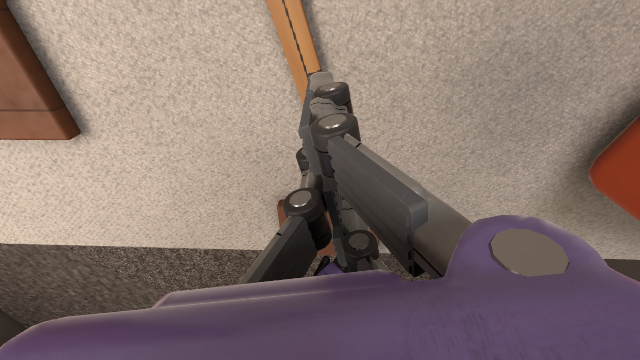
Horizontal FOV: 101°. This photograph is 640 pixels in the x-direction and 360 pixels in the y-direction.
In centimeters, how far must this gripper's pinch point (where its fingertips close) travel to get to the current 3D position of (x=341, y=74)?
18.1

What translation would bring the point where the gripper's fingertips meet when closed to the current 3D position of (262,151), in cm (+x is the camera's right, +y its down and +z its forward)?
(-8.4, -2.1, 21.1)

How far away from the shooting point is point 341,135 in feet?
0.243

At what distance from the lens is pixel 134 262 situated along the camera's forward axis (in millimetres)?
1773

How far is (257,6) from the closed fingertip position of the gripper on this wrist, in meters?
0.204

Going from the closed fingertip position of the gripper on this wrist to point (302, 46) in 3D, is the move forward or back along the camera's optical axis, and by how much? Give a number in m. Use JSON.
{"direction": "forward", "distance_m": 0.124}

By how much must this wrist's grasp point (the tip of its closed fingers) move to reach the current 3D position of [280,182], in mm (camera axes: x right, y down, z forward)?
(-64, 21, 240)

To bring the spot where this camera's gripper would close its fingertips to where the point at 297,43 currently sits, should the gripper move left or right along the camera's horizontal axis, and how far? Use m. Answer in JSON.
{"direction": "left", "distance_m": 0.029}

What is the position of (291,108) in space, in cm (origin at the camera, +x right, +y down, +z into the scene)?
(-3.5, -8.7, 32.0)

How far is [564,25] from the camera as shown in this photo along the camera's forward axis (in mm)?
260

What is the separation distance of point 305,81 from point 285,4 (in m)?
0.073

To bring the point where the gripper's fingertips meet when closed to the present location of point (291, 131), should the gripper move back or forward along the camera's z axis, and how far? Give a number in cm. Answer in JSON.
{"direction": "forward", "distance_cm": 19.2}

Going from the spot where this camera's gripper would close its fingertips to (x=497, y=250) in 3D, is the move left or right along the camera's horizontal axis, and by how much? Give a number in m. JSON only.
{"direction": "right", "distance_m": 0.016}

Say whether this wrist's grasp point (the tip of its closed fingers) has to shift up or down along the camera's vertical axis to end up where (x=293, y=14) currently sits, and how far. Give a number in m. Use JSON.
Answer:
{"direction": "up", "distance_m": 0.143}

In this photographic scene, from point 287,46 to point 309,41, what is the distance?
0.92 inches

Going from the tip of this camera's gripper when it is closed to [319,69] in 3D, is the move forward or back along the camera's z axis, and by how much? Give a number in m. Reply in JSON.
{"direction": "forward", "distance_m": 0.137}

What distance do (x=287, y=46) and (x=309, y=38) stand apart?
24 mm

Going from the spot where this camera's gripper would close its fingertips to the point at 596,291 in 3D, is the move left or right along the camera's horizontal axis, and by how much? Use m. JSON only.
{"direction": "right", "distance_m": 0.021}

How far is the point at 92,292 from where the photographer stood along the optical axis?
79.38 inches

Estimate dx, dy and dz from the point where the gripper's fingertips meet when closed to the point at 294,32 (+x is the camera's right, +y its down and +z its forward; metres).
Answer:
(-0.032, -0.130, 0.117)
